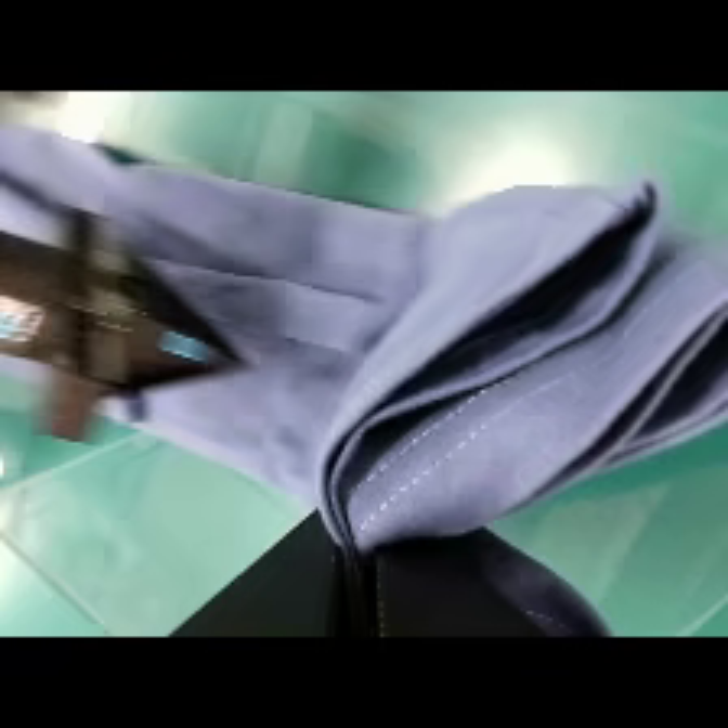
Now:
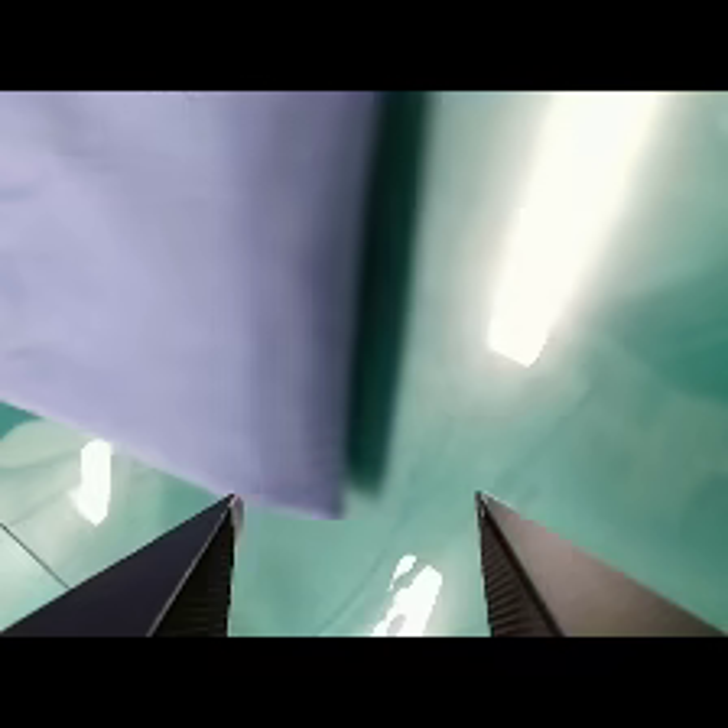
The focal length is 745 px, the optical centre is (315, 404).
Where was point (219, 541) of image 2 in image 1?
on the gripper
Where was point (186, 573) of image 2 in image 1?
on the gripper
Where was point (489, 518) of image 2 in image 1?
on the gripper
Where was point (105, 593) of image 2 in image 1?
on the gripper
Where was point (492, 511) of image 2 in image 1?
on the gripper
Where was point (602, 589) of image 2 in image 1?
on the gripper
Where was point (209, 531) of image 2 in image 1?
on the gripper
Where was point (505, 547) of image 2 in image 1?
on the gripper
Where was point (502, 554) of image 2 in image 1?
on the gripper
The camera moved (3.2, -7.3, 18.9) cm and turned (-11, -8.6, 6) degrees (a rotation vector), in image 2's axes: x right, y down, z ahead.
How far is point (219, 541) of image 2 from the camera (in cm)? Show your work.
Match in image 1: it moves with the camera, so can't triangulate
Estimated depth: about 14.6 cm
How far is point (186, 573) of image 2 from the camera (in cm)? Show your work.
Match in image 1: it moves with the camera, so can't triangulate
Estimated depth: about 12.7 cm
